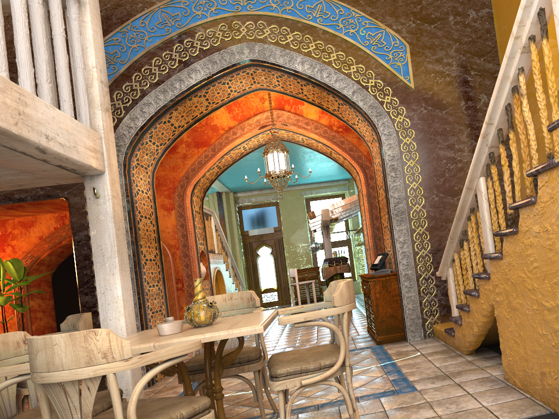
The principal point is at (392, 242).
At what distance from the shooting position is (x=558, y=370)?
128 inches

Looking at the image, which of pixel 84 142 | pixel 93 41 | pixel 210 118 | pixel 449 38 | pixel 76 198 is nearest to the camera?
pixel 84 142

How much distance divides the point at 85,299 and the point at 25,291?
405 centimetres

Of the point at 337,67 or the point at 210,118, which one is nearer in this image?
the point at 337,67

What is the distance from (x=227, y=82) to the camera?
23.0ft

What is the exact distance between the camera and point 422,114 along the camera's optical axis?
7.11m

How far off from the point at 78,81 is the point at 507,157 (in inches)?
220

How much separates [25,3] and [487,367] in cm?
506

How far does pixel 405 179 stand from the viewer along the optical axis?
23.0 feet

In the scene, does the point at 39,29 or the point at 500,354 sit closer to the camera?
the point at 39,29

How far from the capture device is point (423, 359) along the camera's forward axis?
561 cm

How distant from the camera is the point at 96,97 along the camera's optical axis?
4419mm

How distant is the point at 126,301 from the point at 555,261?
12.8 feet

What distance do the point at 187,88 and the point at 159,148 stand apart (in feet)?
4.24

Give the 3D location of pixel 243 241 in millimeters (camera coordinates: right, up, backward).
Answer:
(-5537, 32, -17407)

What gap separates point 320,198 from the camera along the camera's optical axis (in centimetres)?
1785

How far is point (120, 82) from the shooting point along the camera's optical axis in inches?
255

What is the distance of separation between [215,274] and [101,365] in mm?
10078

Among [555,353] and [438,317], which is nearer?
[555,353]

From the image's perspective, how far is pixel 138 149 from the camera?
668cm

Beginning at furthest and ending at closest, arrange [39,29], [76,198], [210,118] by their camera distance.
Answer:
[210,118] → [76,198] → [39,29]

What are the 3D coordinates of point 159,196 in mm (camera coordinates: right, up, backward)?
(-4751, 942, -9492)

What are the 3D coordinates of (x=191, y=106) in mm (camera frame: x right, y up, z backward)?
(-3056, 2068, -7031)
